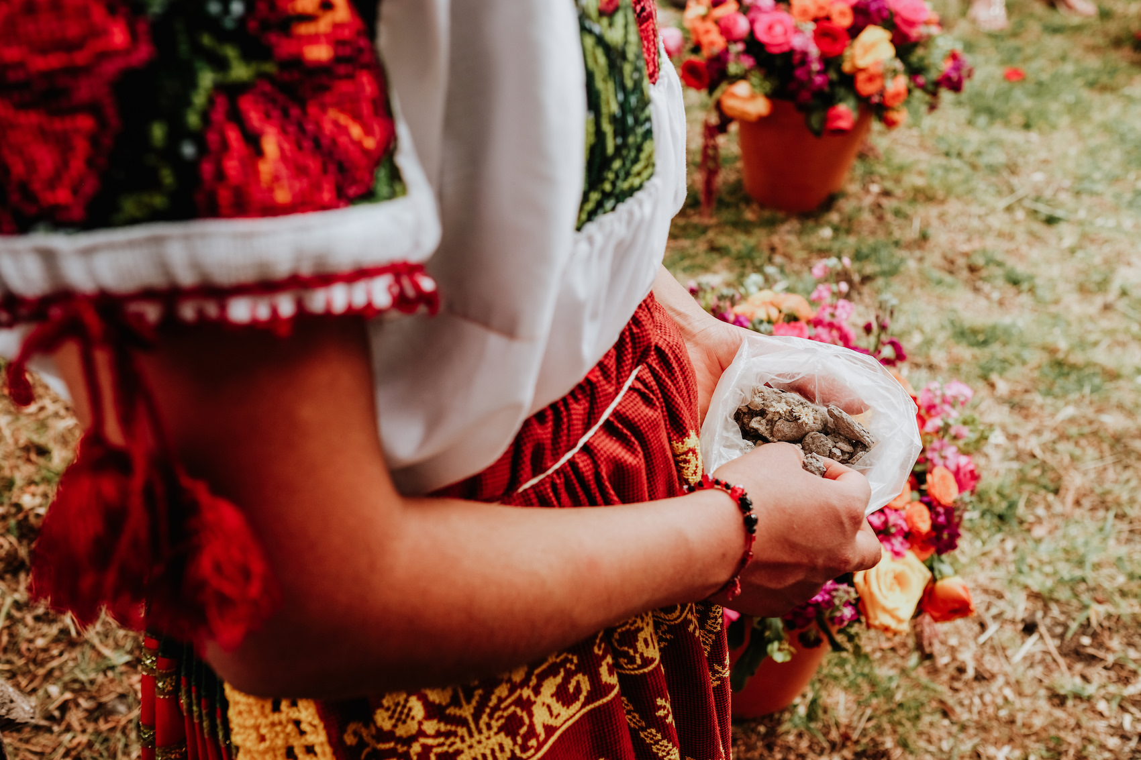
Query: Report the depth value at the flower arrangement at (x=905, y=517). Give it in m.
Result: 1.064 metres
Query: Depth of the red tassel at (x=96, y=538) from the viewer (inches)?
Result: 15.2 inches
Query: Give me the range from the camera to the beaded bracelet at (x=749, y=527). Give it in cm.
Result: 53.1 centimetres
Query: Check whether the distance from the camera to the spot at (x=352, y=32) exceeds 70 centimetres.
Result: No
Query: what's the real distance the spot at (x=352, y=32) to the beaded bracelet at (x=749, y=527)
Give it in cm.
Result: 32.7 centimetres
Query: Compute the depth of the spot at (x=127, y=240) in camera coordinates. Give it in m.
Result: 0.346 metres
